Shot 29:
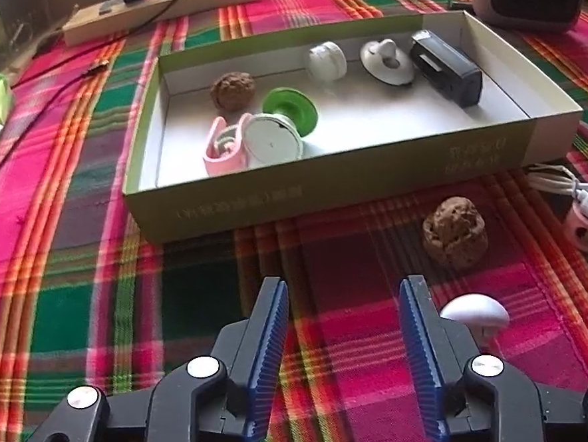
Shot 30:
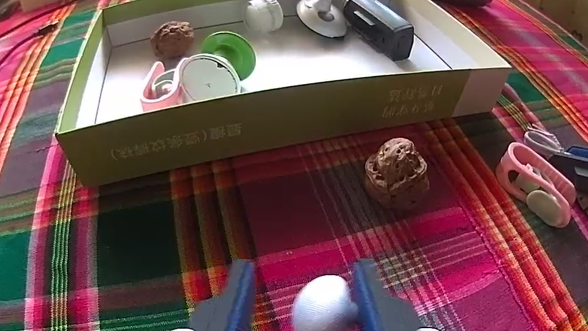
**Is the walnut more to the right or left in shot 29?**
right

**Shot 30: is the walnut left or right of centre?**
right

